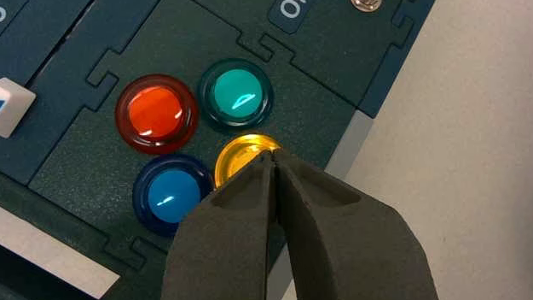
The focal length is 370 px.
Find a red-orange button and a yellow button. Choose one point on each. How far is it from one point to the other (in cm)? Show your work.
Red-orange button: pixel (156, 113), depth: about 14.3 cm
Yellow button: pixel (238, 155), depth: about 15.3 cm
Offset in the image plane: about 3.6 cm
Depth offset = 15.3 - 14.3 = 1.0 cm
Total distance = sqrt(offset in the image plane^2 + depth offset^2) = sqrt(3.6^2 + 1.0^2) = 3.7 cm
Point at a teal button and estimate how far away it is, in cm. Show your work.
Location: (234, 91)
Edges: (198, 93), (272, 93)
Apparent size = 272 - 198 = 74 px
Real size: about 3.1 cm
Distance from the camera = focal length * real size / apparent size = 370 * 3.1 / 74 = 15.5 cm
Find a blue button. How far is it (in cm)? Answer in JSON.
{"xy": [174, 195], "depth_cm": 14.2}
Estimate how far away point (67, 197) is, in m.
0.141
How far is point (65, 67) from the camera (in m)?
0.147
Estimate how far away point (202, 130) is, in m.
0.154
